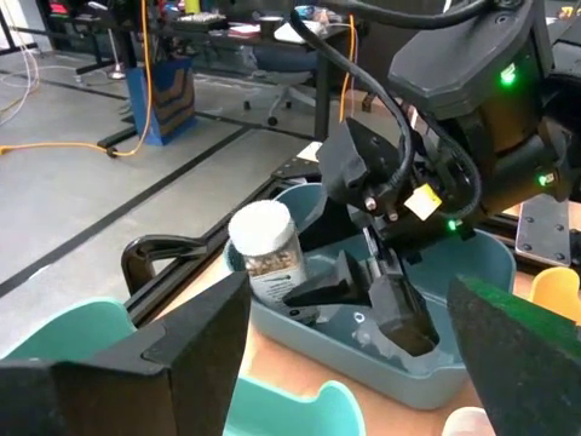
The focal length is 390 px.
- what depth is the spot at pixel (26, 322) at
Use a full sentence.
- The spot at pixel (26, 322) has a depth from the camera of 140.5cm.
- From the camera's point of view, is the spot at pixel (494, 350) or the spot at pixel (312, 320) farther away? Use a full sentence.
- Of the spot at pixel (312, 320) and the spot at pixel (494, 350), the more remote from the camera is the spot at pixel (312, 320).
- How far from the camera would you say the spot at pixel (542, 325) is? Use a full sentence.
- The spot at pixel (542, 325) has a depth from the camera of 7.1cm.
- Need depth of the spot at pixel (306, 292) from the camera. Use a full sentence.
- In camera coordinates, the spot at pixel (306, 292) has a depth of 28.5cm.
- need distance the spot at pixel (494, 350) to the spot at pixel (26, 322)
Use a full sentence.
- The distance from the spot at pixel (494, 350) to the spot at pixel (26, 322) is 168.3cm.
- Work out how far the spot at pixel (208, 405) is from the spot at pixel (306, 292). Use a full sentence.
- distance from the spot at pixel (208, 405) to the spot at pixel (306, 292) is roughly 21.3cm
